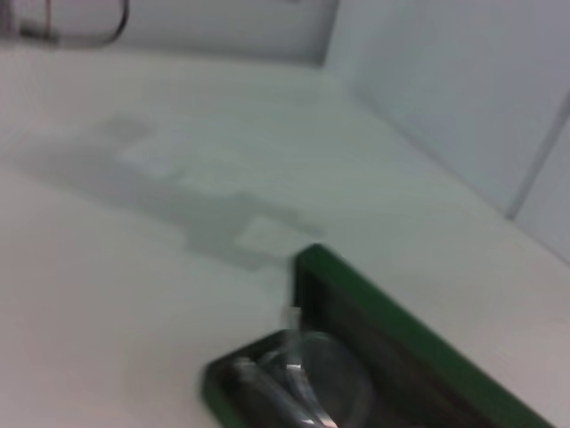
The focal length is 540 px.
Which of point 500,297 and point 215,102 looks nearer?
point 500,297

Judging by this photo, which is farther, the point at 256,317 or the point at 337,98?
the point at 337,98

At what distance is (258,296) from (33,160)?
25.1 centimetres

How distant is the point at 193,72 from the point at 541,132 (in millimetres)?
451

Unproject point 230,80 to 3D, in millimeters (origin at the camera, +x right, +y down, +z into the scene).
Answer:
(-85, -188, 753)

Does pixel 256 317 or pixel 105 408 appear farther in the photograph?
pixel 256 317

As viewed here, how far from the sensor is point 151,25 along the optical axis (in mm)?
691

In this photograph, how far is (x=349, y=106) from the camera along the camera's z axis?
0.748 m

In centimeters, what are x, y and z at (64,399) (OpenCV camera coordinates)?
(-12.1, 9.8, 29.1)

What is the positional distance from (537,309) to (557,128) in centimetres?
18.0

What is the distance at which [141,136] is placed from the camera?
0.565m

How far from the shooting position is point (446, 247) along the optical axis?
0.490 meters

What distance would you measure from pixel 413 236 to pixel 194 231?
199mm

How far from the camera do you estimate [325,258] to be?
0.999 ft

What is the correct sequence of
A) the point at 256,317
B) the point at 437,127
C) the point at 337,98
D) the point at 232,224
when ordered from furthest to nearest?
1. the point at 337,98
2. the point at 437,127
3. the point at 232,224
4. the point at 256,317

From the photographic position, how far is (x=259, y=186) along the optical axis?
523mm

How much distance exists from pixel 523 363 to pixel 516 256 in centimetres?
14.1

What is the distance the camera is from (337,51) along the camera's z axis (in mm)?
804

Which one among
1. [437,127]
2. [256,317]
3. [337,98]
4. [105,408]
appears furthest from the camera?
[337,98]

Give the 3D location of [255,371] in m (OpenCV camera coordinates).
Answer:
(-0.020, 0.088, 0.305)

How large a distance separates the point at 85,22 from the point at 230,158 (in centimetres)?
26.7

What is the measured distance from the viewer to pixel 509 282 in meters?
0.460

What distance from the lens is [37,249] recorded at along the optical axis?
0.387 m
